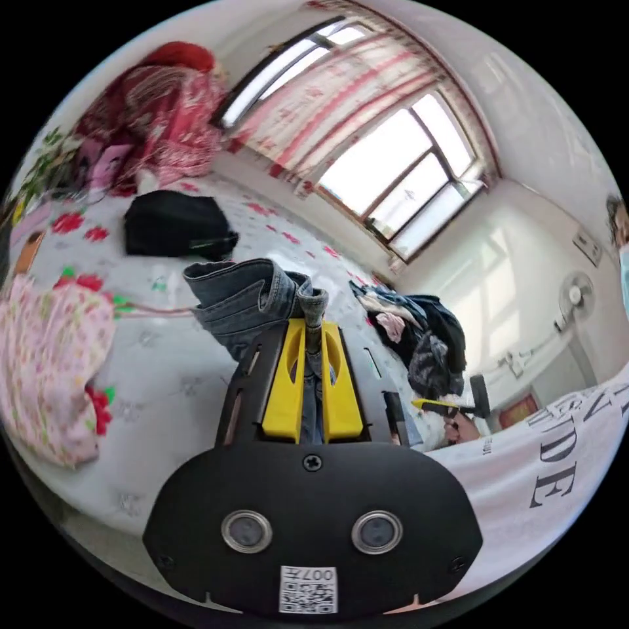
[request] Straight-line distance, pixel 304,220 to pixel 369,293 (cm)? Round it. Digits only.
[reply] 161
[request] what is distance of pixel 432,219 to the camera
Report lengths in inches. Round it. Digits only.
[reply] 109
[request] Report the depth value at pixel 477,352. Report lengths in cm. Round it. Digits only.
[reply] 225
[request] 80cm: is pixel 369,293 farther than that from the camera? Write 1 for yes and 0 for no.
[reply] 1
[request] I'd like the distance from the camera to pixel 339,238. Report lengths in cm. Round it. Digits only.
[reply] 296
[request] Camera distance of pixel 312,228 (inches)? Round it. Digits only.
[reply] 103
